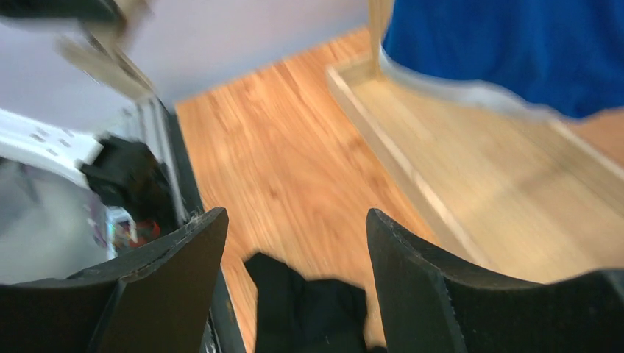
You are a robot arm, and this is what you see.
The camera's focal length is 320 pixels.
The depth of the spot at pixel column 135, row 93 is 22.0 centimetres.
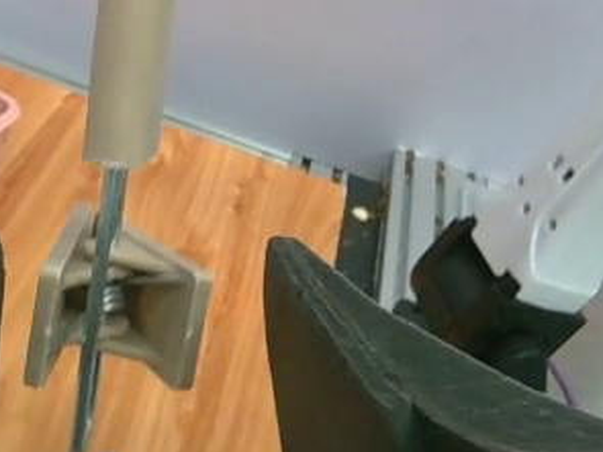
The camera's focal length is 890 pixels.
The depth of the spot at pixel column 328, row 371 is 10.2 centimetres.
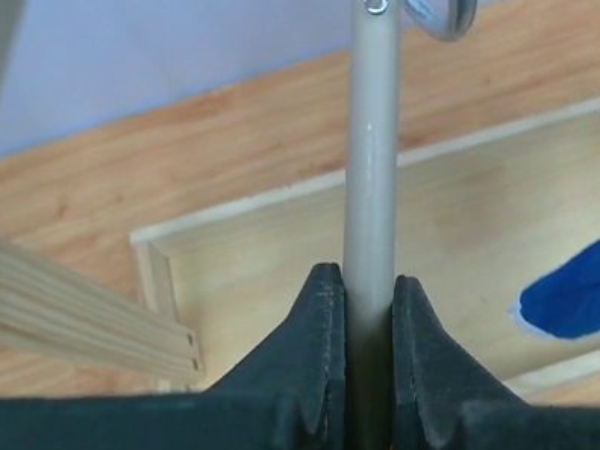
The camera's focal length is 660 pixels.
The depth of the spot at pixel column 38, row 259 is 34.7 centimetres.
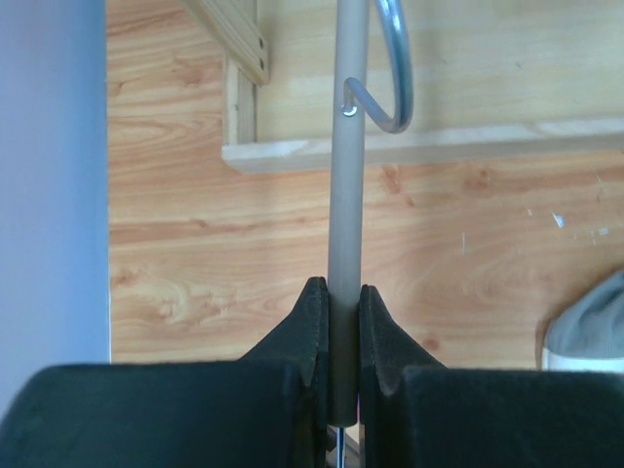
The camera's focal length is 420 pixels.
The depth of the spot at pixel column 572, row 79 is 39.0 centimetres.
